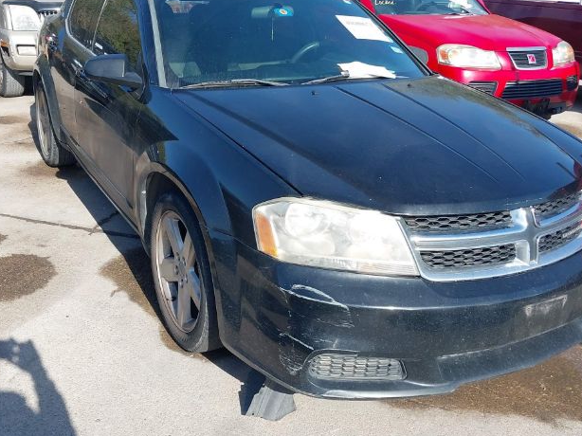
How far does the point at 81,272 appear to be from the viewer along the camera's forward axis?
4224mm

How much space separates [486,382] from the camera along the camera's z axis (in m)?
3.36

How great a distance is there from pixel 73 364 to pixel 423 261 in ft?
5.60

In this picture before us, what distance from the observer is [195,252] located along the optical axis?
303 cm

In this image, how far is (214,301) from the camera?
2.96 m

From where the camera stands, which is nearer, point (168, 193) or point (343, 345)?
point (343, 345)

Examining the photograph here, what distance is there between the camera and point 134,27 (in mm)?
3948

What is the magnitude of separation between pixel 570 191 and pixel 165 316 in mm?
1902

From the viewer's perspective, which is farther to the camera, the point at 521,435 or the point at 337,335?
the point at 521,435

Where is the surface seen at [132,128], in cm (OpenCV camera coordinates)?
(-81, -46, 364)

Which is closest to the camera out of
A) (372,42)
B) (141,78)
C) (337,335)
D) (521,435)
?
(337,335)

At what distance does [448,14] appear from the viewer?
320 inches

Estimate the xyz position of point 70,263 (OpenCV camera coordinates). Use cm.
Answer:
(-133, 27, 434)

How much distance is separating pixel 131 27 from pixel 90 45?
2.26ft

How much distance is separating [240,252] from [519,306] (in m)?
1.04

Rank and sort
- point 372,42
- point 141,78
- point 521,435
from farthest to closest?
1. point 372,42
2. point 141,78
3. point 521,435

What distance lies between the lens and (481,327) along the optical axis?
2.63 m

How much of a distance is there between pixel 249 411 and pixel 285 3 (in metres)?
2.37

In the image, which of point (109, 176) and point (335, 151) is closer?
point (335, 151)

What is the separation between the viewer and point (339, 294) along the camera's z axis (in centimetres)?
252

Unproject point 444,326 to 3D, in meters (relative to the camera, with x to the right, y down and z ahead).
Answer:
(0.53, 0.38, 2.58)

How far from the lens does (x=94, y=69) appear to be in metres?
3.63

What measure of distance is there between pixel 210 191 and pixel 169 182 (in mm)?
487
